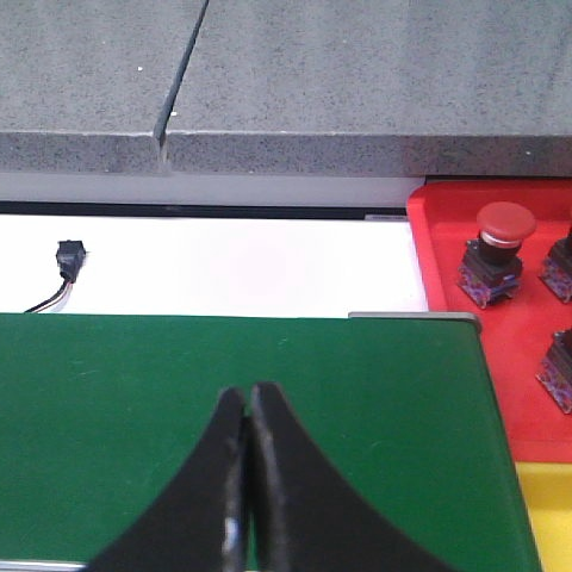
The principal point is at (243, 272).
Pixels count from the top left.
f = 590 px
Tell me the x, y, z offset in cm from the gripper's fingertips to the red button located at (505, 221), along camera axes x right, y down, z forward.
(17.5, -6.7, 28.5)

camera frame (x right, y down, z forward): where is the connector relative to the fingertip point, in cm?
(-14.6, -4.8, 37.4)

